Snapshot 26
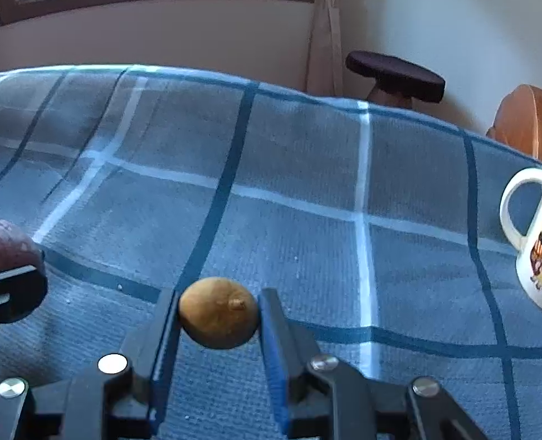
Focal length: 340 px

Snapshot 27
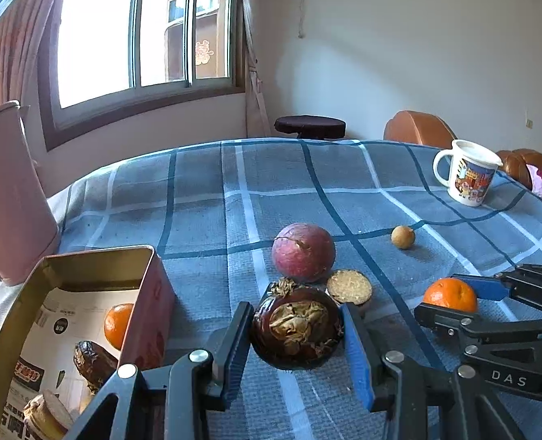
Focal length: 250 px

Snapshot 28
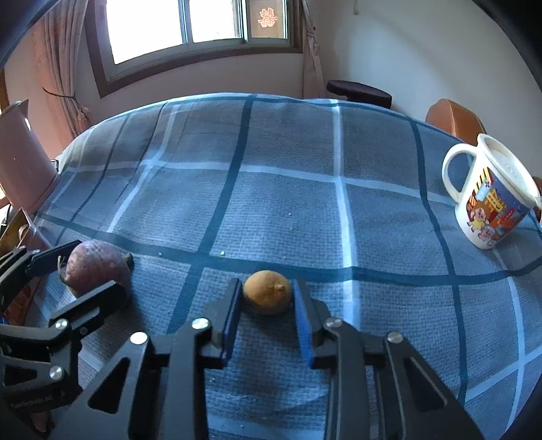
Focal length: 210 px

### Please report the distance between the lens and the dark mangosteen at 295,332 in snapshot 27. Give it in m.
About 0.093 metres from the camera.

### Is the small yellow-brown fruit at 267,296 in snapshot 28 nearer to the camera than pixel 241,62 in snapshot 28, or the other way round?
Pretty sure it's the small yellow-brown fruit at 267,296 in snapshot 28.

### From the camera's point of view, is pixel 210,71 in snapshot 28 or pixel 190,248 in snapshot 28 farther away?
Pixel 210,71 in snapshot 28 is more distant.

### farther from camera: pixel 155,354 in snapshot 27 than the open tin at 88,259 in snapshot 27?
No.

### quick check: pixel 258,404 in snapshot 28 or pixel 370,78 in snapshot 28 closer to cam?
Pixel 258,404 in snapshot 28, it seems.

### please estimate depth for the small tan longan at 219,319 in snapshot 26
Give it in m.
The depth is 0.103 metres.

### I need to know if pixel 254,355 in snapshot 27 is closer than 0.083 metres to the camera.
No.

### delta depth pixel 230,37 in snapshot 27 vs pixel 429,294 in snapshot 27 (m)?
I'd say 1.645 metres.

